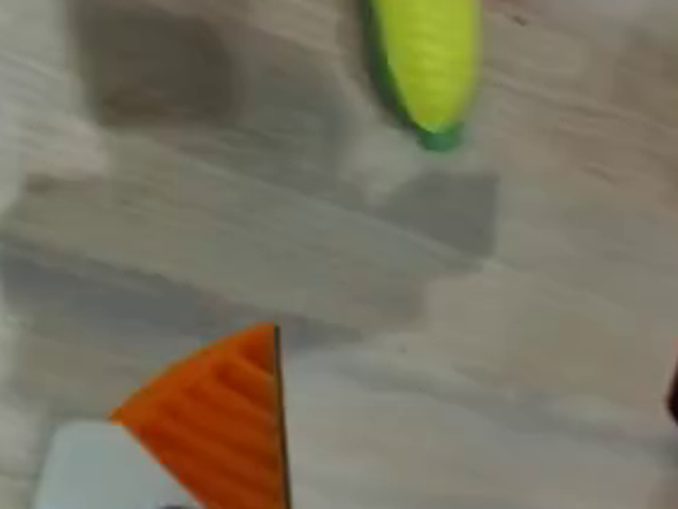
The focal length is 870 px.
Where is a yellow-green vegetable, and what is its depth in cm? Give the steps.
Pixel: (417, 13)
Opposite edges: (359, 31), (479, 10)
Apparent size = sqrt((479 - 359)**2 + (31 - 10)**2) = 122 px
Physical size ~ 4.4 cm
Depth = focal length * physical size / apparent size = 870 * 4.4 / 122 = 31.4 cm
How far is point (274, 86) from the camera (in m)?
0.308
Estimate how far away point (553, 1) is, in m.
0.330
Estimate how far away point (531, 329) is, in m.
0.379
